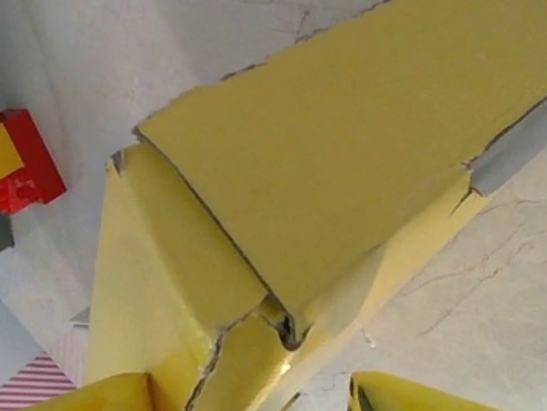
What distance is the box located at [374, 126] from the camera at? approximately 86 mm
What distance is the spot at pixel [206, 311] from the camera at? approximately 66 mm
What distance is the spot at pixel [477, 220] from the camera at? approximately 214 mm
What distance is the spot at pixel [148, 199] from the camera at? approximately 72 mm
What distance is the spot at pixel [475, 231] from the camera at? approximately 217 mm
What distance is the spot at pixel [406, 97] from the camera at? approximately 91 mm
